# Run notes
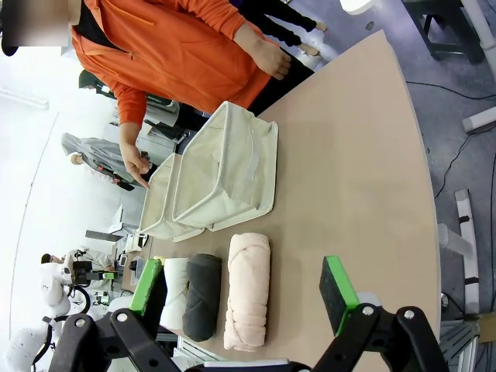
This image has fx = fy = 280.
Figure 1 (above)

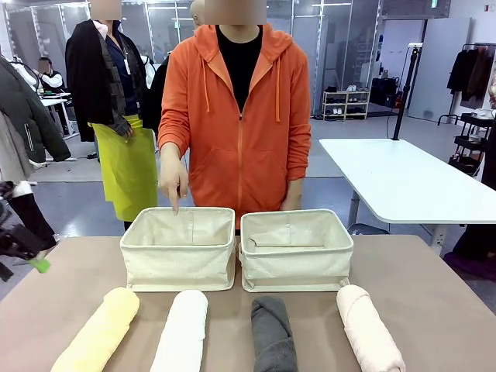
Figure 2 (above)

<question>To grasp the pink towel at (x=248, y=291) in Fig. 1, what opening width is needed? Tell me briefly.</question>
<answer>Just about 7.2 cm.</answer>
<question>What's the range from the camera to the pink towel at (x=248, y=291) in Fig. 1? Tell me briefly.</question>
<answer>Roughly 46.7 cm from the viewpoint.</answer>
